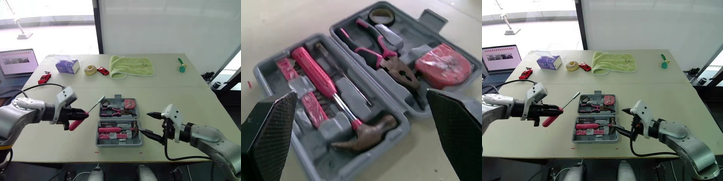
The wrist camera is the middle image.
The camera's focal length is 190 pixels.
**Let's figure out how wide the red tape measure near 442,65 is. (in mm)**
58 mm.

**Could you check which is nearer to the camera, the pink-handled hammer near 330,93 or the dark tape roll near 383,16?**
The pink-handled hammer.

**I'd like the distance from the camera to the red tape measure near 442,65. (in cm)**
23.3 cm.

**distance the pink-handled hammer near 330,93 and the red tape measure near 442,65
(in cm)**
14.2 cm.

